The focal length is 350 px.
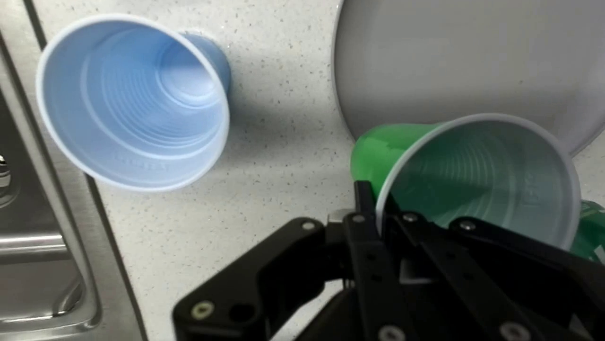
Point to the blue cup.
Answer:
(142, 104)

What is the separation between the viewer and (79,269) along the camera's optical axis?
36.7cm

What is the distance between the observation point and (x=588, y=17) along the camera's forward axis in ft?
0.922

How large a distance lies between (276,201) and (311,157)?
5.7 centimetres

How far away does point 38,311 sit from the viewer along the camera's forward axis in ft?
1.267

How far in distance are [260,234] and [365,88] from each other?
0.179 m

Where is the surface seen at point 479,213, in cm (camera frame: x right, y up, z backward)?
(9.7, -2.4, -19.2)

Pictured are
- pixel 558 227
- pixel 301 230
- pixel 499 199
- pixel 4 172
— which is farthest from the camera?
pixel 4 172

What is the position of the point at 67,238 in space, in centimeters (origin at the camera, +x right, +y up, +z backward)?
(-23.9, -6.8, -34.9)

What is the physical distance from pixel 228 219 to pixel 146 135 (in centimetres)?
14.4

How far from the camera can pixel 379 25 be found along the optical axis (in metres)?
0.275

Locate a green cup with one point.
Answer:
(385, 147)

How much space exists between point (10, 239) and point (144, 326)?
19.1 cm

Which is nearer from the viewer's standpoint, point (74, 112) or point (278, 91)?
point (74, 112)

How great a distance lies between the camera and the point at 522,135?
0.151 meters

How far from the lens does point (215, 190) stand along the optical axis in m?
0.332

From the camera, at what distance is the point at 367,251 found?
10.2 cm

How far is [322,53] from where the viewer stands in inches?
11.15

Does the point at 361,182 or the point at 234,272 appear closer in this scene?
the point at 234,272
